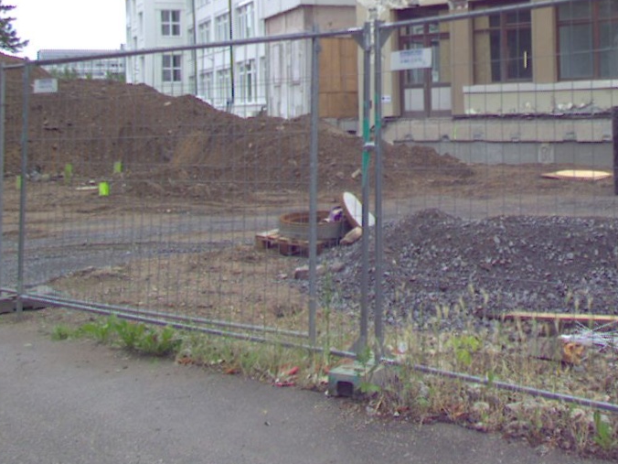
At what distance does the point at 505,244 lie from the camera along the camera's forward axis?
7.70m

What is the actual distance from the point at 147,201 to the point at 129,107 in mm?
6908

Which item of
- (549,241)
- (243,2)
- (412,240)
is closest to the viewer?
(549,241)

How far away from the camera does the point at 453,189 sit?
55.2ft

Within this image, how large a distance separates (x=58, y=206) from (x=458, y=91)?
15.7 m

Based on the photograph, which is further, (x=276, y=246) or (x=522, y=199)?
(x=522, y=199)

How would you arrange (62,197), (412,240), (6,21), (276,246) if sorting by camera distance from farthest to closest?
(6,21), (62,197), (276,246), (412,240)

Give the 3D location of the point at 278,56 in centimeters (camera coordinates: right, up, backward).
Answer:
(-151, 867, -4582)

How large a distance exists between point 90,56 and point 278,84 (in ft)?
131

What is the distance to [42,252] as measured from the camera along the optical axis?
11.1m

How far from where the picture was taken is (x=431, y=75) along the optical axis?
2884 centimetres

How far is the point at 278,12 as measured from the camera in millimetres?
44386

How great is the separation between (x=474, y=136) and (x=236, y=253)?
19482mm

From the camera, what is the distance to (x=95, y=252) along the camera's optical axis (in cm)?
1097

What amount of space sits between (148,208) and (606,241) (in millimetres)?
8982

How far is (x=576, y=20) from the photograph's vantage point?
989 inches

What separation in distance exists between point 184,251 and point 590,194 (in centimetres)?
825

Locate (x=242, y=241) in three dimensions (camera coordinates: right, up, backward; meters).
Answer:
(-0.79, -0.09, -11.33)

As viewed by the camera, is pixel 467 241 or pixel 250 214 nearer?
pixel 467 241

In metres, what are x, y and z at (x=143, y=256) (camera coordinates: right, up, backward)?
(-1.83, -0.25, -10.43)

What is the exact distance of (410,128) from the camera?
2949 cm

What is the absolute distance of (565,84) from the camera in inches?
998

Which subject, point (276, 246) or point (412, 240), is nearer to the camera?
point (412, 240)
